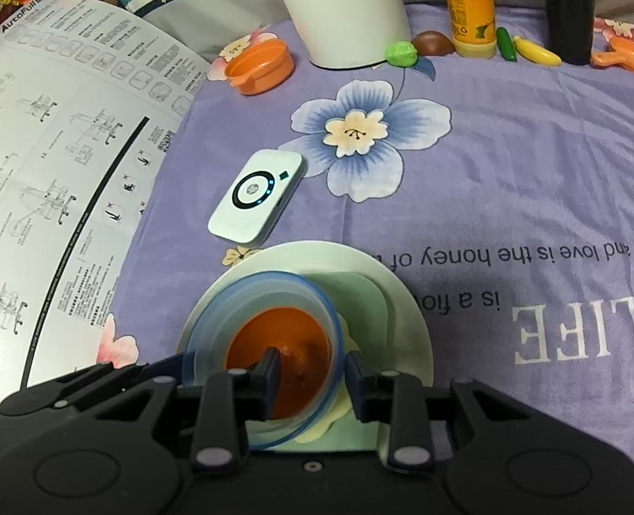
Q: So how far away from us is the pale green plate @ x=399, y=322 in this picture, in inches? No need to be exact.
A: 8 inches.
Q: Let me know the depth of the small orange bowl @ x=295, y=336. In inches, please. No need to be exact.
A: 6 inches.
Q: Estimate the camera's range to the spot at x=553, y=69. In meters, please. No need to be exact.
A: 0.27 meters.
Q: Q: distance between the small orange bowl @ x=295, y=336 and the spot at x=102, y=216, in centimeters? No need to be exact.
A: 36 centimeters.
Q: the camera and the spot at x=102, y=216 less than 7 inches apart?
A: No.
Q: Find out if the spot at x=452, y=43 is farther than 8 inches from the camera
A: Yes.
